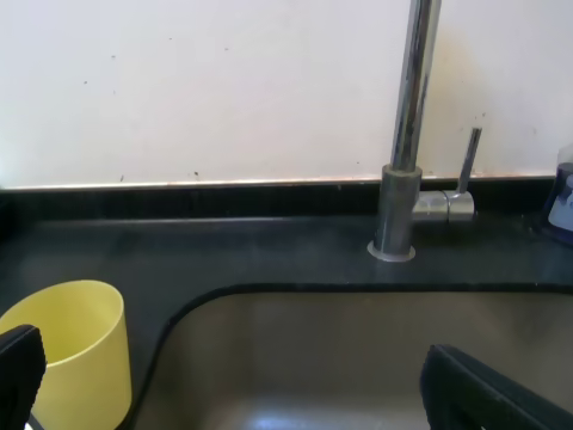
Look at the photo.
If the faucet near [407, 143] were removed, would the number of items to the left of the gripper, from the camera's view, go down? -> no
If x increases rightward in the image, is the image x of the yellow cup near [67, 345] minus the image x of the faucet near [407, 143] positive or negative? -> negative
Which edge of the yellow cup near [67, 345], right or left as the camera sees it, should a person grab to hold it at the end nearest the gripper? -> right
